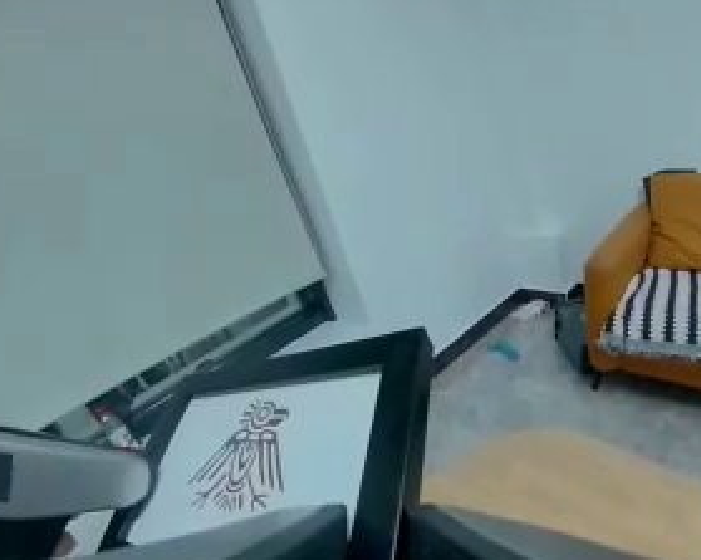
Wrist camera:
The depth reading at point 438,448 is 1.2 m.
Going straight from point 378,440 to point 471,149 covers 1.7 m.
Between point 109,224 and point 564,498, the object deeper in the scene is point 109,224.
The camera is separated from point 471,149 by 1.6 m.
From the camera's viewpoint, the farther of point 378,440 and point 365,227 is point 365,227.
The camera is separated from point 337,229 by 1.3 m.
